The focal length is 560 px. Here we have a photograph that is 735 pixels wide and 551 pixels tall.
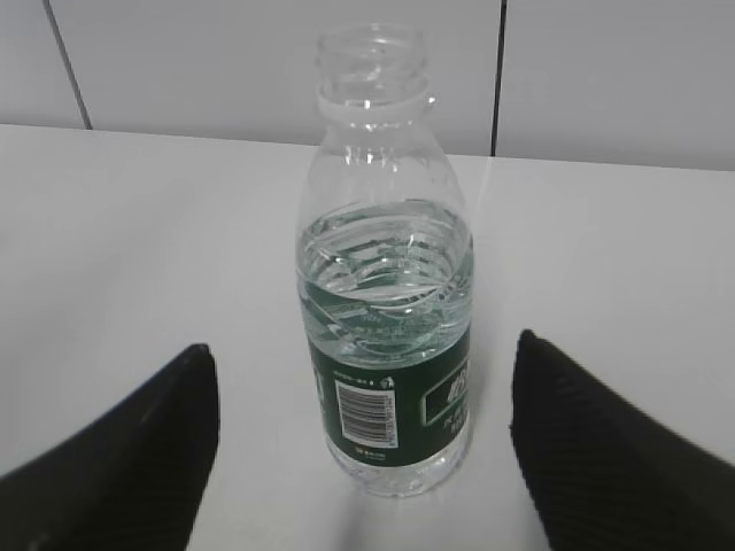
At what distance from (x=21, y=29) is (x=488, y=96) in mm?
442

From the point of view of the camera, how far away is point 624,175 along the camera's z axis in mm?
424

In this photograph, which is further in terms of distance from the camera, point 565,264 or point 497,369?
point 565,264

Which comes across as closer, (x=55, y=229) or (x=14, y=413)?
(x=14, y=413)

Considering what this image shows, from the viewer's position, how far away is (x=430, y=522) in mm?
223

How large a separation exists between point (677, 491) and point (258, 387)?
0.240 m

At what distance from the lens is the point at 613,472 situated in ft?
0.252

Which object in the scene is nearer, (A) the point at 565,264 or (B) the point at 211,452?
(B) the point at 211,452

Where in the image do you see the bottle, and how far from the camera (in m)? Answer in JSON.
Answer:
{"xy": [384, 344], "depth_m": 0.178}

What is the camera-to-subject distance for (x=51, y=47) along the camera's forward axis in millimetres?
539

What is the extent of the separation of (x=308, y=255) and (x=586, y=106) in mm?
338

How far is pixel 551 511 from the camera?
0.331ft

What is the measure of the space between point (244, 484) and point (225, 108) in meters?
0.378

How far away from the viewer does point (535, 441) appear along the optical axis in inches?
4.20

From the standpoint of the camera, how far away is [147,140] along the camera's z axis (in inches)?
21.04

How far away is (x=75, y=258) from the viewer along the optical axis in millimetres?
387

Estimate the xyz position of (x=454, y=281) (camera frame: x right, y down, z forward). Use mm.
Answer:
(27, 9, 180)

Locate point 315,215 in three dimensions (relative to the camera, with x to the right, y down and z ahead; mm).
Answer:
(-17, -12, 178)
